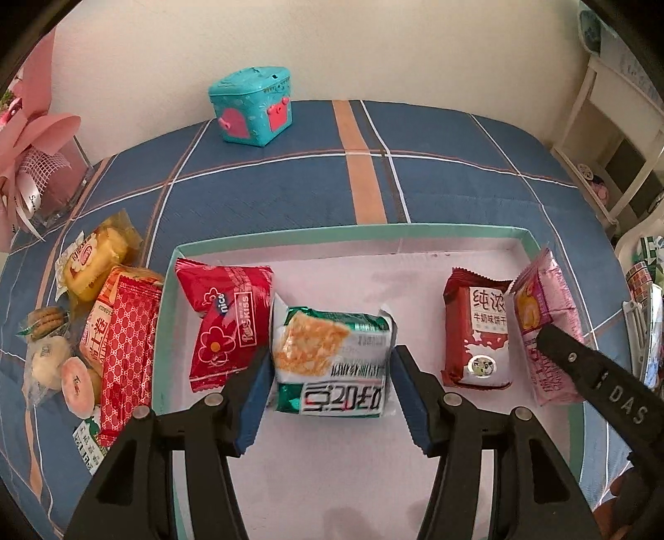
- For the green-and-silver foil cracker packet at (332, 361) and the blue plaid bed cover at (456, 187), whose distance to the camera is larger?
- the blue plaid bed cover
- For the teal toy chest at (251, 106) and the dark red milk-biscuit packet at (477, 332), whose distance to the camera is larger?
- the teal toy chest
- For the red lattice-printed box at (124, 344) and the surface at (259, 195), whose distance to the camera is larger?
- the surface at (259, 195)
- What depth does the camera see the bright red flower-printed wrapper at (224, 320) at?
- 4.8 in
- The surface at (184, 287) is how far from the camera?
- 5.1 in
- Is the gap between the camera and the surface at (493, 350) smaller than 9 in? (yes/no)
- yes
